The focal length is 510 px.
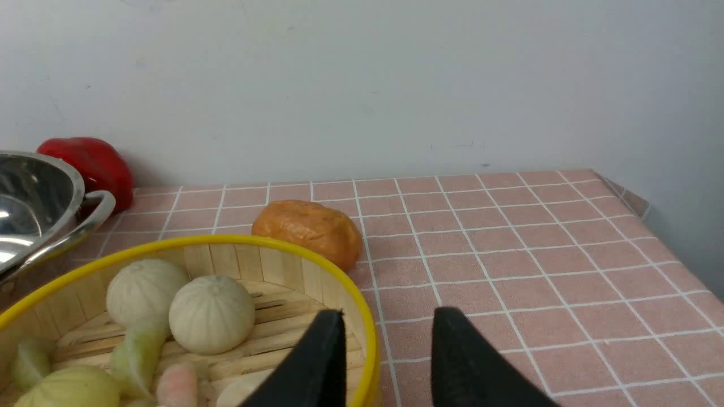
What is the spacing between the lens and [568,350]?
0.36 metres

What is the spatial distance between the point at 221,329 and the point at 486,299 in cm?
20.5

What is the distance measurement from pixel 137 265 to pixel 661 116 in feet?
1.86

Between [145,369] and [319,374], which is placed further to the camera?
[145,369]

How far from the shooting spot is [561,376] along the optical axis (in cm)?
33.9

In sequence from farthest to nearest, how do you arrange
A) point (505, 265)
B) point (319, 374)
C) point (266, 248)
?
point (505, 265) > point (266, 248) > point (319, 374)

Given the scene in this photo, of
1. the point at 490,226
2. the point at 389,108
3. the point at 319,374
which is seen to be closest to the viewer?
the point at 319,374

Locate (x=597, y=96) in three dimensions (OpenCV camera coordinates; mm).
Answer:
(249, -129, 572)

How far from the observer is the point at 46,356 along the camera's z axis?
316 millimetres

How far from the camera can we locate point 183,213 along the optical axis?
1.731 ft

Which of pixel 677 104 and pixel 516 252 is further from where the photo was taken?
pixel 677 104

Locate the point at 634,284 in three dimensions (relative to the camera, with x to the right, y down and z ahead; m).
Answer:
(0.214, 0.058, 0.421)

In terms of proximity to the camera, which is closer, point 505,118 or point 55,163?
point 55,163

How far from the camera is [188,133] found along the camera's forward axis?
55.8 centimetres

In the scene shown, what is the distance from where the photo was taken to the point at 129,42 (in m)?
0.50

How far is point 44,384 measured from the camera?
0.27 metres

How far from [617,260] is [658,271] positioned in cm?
3.2

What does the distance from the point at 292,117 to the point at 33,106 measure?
0.26 meters

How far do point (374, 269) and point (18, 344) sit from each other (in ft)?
0.83

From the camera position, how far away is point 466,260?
17.79 inches

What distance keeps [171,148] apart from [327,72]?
19.3cm

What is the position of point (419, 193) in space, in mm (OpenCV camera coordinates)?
(51, -21, 559)

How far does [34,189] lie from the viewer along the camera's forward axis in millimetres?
475
